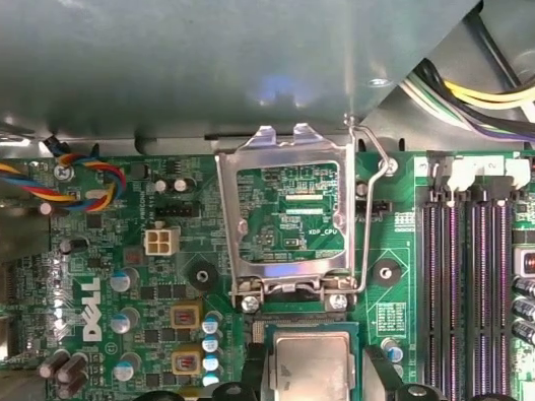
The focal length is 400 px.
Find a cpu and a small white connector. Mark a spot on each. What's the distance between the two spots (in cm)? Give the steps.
Cpu: pixel (311, 370), depth ≈ 15.7 cm
Small white connector: pixel (160, 241), depth ≈ 15.1 cm
Difference in the image plane ≈ 7.6 cm
Depth difference = 15.7 - 15.1 = 0.6 cm
Straight-line distance = √(difference in the image plane² + depth difference²) = √(7.6² + 0.6²) = 7.6 cm
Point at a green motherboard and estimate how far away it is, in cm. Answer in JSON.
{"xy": [146, 294], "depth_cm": 16.2}
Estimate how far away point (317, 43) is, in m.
0.070
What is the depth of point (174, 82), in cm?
9.2
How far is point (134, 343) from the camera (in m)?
0.164
